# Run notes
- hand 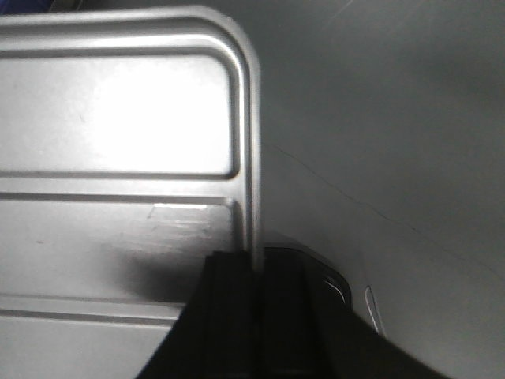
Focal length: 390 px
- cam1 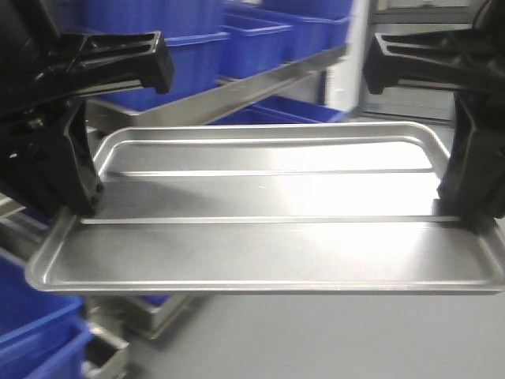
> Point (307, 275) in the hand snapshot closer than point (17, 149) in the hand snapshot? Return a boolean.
True
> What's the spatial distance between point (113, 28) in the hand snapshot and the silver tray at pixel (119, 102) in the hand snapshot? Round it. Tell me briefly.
Around 2 cm, point to point.
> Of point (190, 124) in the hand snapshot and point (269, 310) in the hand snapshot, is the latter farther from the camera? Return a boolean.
False
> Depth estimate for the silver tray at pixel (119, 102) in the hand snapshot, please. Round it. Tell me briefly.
Roughly 11 cm.
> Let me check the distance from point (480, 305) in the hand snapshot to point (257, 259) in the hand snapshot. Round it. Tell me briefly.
It comes to 100 cm.
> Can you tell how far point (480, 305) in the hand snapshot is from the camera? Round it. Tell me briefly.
91 cm from the camera.
